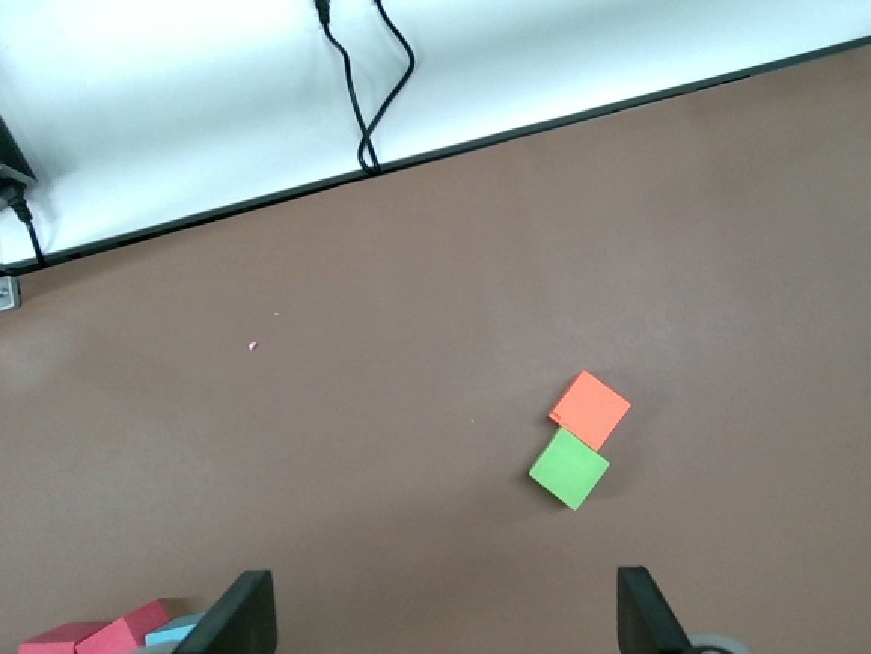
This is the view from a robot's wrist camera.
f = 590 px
Edge to edge, the orange block near (591, 410) spans 6.0 centimetres.
